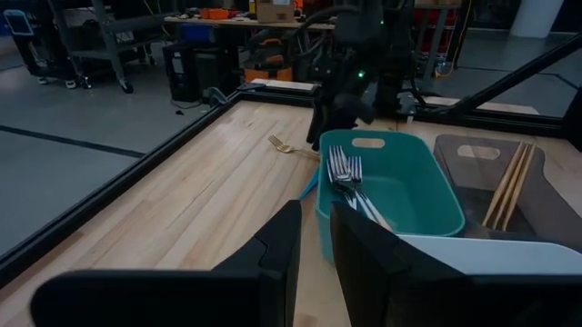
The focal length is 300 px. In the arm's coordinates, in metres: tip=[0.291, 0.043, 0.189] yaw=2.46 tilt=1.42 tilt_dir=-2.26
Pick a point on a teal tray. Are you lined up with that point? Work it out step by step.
Teal tray: at (405, 184)
Spot straight below the gripper: below the image
Error right in the image ≈ 0.163 m
Error up in the image ≈ 0.293 m
Image right, in the arm's axes = (cos(yaw), sin(yaw)) = (cos(2.46), sin(2.46)) = (-0.777, 0.630)
Image up, in the arm's axes = (-sin(yaw), cos(yaw)) = (-0.630, -0.777)
Move = error right · image right + error up · image up = 0.163 · (-0.777, 0.630) + 0.293 · (-0.630, -0.777) = (-0.311, -0.125) m
Target = tip + move = (0.291, 0.043) + (-0.311, -0.125) = (-0.020, -0.082) m
Distance to move = √((-0.311)² + (-0.125)²) = 0.335 m
Lined up (within 0.02 m)? 0.335 ≥ 0.02, so no
